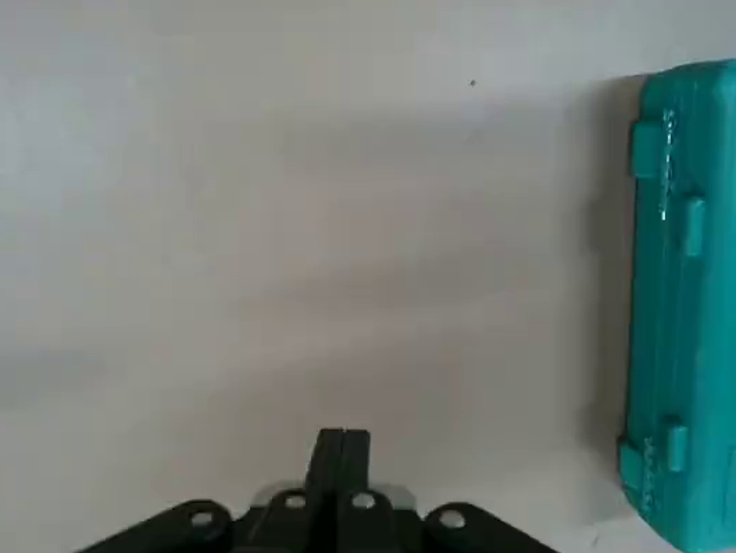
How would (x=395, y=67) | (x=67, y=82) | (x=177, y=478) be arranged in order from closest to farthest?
(x=67, y=82) → (x=395, y=67) → (x=177, y=478)

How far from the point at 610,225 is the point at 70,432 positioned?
0.382m

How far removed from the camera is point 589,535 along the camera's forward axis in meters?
0.451

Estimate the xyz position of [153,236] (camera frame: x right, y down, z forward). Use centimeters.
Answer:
(-12.4, -2.3, 31.3)

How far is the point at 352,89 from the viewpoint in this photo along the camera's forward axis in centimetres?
31.6

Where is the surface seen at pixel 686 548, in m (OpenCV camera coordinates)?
(0.232, 0.198, 0.382)

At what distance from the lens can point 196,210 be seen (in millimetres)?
315

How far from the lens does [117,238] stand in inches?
12.15

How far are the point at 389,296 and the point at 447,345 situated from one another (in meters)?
0.056

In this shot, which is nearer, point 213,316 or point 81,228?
point 81,228

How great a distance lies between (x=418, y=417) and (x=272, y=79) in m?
0.240

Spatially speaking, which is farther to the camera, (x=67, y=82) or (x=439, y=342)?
(x=439, y=342)

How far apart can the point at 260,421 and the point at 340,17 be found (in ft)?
0.834

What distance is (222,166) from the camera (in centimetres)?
31.2

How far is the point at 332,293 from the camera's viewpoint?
1.128ft

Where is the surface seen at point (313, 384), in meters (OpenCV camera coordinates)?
(-0.036, 0.071, 0.357)

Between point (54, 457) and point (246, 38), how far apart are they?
27.6cm

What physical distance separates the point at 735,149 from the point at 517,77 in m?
0.133

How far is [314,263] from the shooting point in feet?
1.105

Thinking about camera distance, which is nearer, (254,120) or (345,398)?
(254,120)

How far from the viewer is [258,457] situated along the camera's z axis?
362 millimetres

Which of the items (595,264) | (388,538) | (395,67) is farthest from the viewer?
(595,264)

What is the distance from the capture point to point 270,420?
0.357m
